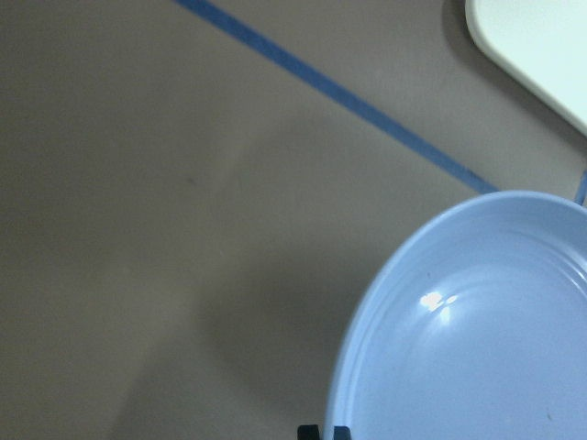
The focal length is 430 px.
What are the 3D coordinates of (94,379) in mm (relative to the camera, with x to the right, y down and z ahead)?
(-98, 77, 209)

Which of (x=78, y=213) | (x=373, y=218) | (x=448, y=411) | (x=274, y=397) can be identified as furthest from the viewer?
(x=373, y=218)

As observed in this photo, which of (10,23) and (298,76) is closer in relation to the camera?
(10,23)

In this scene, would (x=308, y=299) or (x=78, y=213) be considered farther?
(x=308, y=299)

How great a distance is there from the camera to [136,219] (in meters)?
0.21

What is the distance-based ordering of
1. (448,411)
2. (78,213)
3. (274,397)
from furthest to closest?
(274,397) → (78,213) → (448,411)

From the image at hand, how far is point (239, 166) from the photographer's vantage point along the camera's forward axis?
0.767 ft

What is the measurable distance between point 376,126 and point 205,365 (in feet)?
0.56

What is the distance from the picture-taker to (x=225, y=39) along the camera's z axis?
230 mm

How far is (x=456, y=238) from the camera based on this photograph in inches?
7.38

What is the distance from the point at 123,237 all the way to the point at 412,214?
0.17 meters

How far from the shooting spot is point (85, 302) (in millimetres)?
207

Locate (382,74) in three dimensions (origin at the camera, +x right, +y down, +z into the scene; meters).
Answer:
(0.055, -0.092, 0.265)

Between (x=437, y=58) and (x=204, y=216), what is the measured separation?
0.18 metres

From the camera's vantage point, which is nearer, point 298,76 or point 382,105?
point 298,76

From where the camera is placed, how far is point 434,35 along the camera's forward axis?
0.28 metres

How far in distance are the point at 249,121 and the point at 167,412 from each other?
161mm

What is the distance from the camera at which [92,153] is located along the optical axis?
20.8 cm

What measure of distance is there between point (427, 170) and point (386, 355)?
14.2 centimetres

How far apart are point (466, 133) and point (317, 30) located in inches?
4.77

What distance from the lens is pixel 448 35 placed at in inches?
11.13

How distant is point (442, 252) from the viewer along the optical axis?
0.19 m

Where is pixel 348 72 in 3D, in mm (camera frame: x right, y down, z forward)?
(33, -90, 257)
